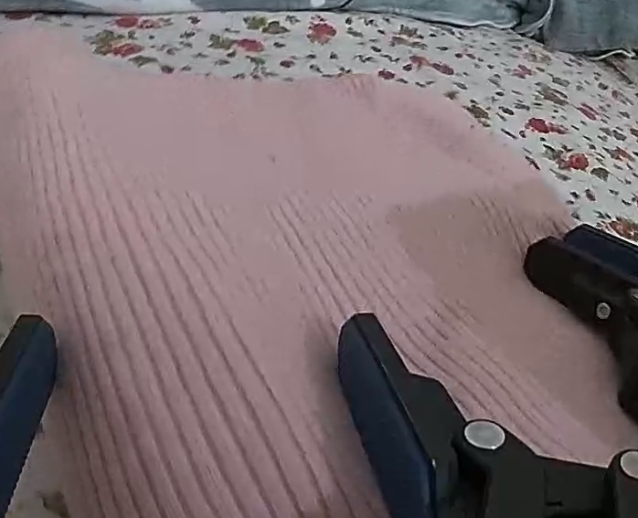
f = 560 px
- Of the spot at (325, 312) and the spot at (136, 142), which lies nearer to the camera?
[A] the spot at (325, 312) [B] the spot at (136, 142)
- A
- How far would I have to move to get from the spot at (149, 419) to the spot at (5, 67) in a straight line?
[A] 3.5 inches [B] 6.8 inches
- B
- Is the spot at (5, 67) less than 3.6 inches out from the lens?
[A] No [B] Yes
- A
- Could you check if the spot at (249, 411) is closer to the camera than 8 inches?
[A] No [B] Yes
- B
- Distance, the spot at (41, 494) to the spot at (325, 312)?
[A] 3.4 inches [B] 10.6 inches [C] 6.0 inches
- A
- In the actual world, the spot at (249, 411) is how far from the spot at (95, 129)?
[A] 14.9 inches [B] 8.2 inches [C] 4.6 inches
- C
- What's the depth of the spot at (41, 494) in this frame?
[A] 8.6 inches [B] 4.7 inches
- B
- i need the depth for the spot at (95, 129)
[A] 6.9 inches [B] 14.3 inches [C] 61.4 inches [D] 29.7 inches
- A
